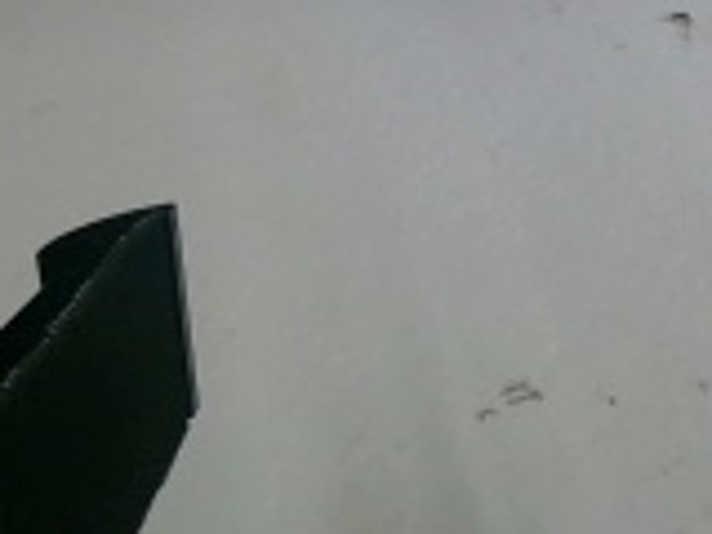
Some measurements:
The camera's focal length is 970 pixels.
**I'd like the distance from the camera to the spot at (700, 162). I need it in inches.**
10.4 in or so.

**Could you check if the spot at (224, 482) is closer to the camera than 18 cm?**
no

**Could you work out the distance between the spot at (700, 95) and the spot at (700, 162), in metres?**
Straight line: 0.028 m.

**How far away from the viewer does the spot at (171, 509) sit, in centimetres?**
Somewhere near 22.1 cm.

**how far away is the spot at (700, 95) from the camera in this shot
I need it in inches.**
Estimated at 11.1 in.

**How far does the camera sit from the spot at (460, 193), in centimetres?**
Roughly 26.6 cm.

